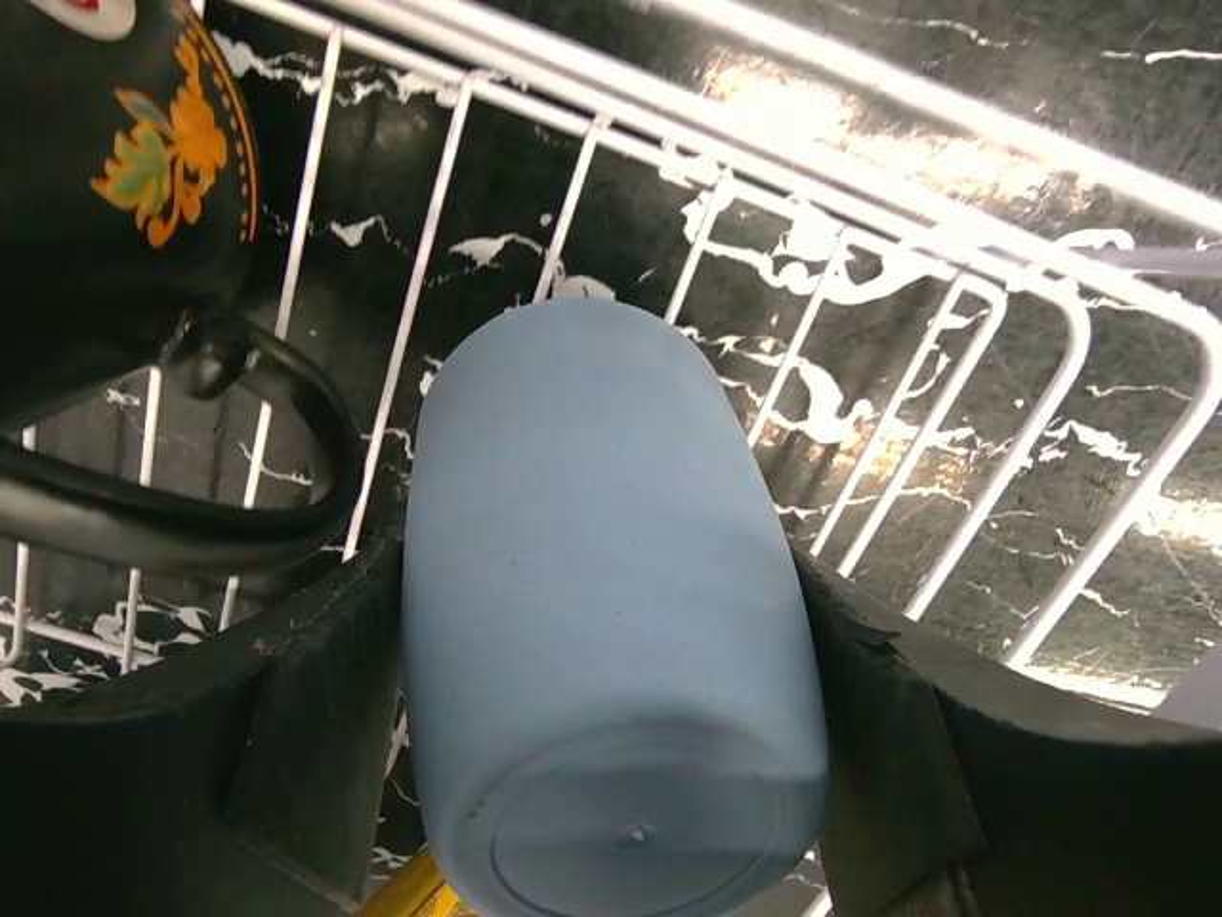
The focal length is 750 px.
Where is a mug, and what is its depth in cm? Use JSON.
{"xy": [128, 161], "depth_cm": 12.2}
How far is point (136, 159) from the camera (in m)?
0.12
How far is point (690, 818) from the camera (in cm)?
9.7
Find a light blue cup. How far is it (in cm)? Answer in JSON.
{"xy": [617, 705], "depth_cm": 8.8}
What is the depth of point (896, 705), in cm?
9.5
